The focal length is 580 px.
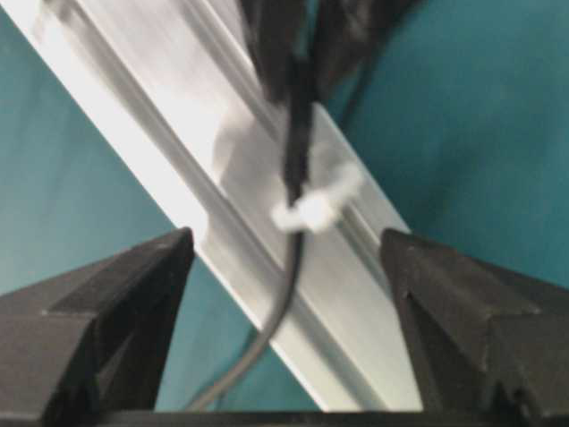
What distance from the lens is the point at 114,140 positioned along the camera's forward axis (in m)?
0.201

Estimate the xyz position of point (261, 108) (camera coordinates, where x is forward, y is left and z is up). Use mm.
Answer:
(201, 8, 36)

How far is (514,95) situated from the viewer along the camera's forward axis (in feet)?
0.735

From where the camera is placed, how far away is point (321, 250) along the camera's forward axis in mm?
210

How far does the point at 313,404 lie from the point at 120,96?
140 mm

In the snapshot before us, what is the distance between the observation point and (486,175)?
0.230 metres

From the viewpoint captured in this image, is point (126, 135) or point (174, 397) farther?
point (174, 397)

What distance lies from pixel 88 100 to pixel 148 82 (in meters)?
0.021

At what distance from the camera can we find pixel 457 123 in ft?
0.739

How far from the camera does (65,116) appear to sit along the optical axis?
0.687ft

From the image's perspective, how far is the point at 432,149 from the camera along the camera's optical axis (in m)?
0.227

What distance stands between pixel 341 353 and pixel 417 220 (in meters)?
0.060

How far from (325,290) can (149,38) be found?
4.16 inches

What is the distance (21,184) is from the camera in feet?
0.698

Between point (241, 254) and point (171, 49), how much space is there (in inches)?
2.90

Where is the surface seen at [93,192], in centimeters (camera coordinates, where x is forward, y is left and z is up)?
(21.6, 7.0, 0.8)

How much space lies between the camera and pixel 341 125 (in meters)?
0.223

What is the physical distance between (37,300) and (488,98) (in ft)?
0.604

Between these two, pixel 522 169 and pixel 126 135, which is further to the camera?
pixel 522 169

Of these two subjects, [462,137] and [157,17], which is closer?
[157,17]

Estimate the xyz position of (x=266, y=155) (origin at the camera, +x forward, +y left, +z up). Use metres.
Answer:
(0.205, 0.006, 0.020)
